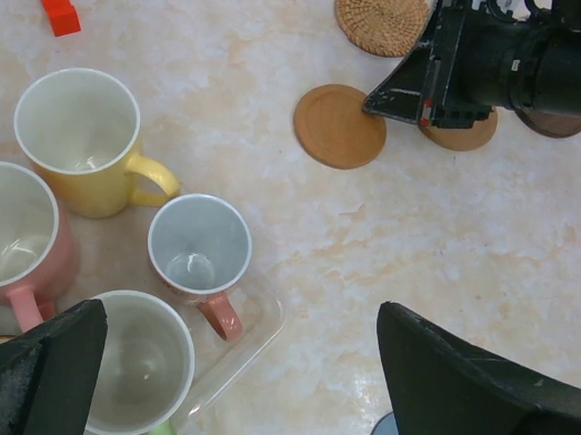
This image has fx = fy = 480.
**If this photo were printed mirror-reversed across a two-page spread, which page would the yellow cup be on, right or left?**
right

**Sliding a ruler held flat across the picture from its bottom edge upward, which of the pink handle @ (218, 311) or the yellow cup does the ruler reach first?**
the pink handle

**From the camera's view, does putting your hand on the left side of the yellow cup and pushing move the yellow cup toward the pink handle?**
yes

